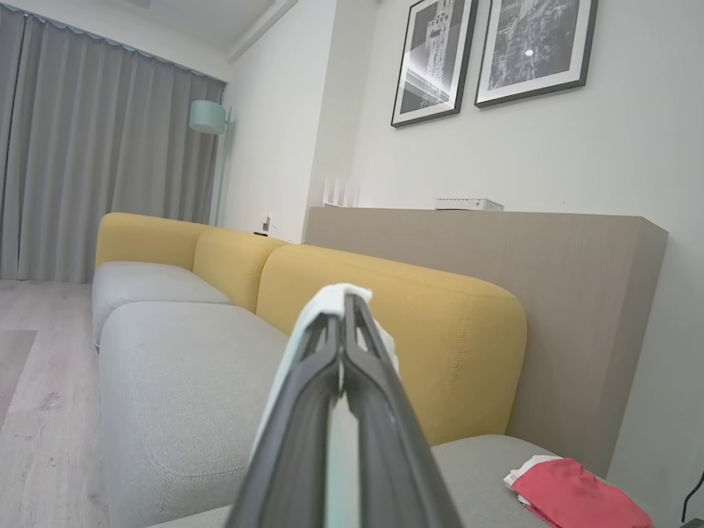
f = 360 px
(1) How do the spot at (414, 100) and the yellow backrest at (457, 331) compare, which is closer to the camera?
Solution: the yellow backrest at (457, 331)
